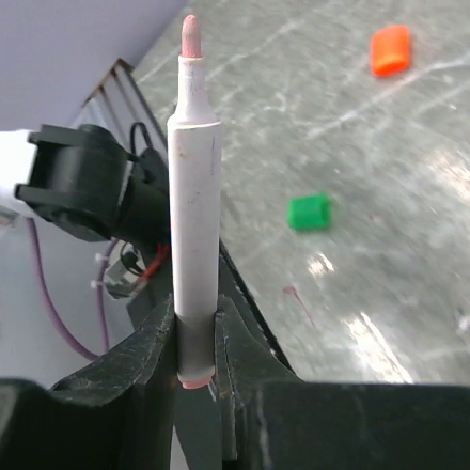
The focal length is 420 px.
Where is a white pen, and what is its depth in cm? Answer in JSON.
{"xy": [196, 130], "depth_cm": 9.5}
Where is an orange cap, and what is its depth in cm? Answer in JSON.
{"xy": [390, 43], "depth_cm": 32.1}
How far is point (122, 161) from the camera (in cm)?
35.3
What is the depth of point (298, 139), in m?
0.371
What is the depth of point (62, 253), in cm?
56.5
